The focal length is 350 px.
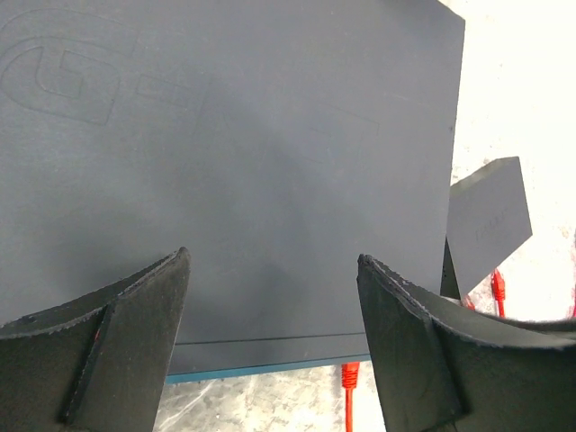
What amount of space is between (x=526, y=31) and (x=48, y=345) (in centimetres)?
58.0

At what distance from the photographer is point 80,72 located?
0.155 metres

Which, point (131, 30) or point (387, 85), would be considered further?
point (387, 85)

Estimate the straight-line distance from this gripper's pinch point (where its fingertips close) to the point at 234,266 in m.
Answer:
0.053

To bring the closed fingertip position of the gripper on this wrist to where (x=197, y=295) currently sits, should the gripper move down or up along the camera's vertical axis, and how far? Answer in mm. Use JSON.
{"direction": "down", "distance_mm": 23}

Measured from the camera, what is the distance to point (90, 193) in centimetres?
15.7

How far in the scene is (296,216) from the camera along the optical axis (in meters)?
0.218

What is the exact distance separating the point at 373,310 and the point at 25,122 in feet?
0.518

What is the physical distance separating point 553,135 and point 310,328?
49.2 centimetres

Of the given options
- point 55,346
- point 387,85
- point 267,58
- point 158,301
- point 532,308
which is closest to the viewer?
point 55,346

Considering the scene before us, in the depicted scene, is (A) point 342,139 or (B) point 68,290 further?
(A) point 342,139

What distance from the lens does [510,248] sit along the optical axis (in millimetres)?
391

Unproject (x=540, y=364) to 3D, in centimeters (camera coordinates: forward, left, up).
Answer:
(4.6, -3.3, -1.9)

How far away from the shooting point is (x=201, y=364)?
18.6cm

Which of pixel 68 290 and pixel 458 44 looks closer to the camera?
pixel 68 290

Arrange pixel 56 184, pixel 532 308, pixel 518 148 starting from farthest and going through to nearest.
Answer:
pixel 532 308
pixel 518 148
pixel 56 184

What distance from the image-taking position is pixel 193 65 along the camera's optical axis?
0.595ft

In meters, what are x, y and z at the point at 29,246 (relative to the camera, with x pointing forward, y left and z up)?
(0.146, 0.108, -0.012)

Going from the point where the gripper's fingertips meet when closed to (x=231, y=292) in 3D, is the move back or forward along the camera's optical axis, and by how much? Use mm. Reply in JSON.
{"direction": "forward", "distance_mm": 46}

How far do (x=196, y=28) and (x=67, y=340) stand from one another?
0.549 ft

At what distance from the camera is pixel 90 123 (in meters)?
0.157

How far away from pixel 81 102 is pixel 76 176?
0.033 m

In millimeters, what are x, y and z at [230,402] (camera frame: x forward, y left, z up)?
(244, 39, -129)

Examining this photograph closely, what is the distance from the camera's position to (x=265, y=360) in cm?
20.6

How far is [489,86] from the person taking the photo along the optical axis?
405mm

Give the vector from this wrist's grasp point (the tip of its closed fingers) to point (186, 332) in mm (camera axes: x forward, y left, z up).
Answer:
(32, 46, -41)

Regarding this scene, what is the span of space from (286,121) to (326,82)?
0.139 ft
